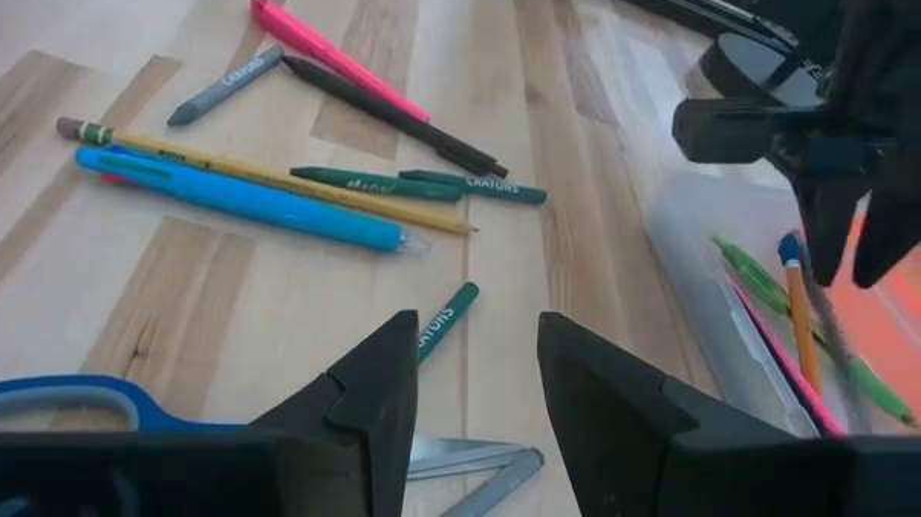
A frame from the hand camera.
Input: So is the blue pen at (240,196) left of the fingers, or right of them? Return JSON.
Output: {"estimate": "left"}
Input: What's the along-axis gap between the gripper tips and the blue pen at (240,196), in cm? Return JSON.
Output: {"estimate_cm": 10.6}
